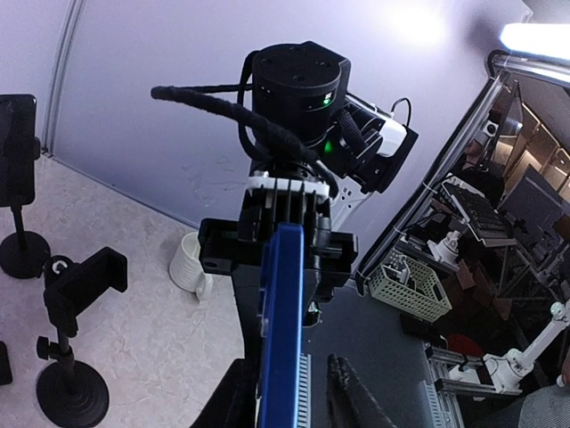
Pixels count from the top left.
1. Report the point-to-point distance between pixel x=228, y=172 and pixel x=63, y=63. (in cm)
About 55.9 cm.
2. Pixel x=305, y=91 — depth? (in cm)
About 17.2 cm.
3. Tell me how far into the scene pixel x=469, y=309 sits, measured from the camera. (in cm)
About 255.8 cm.
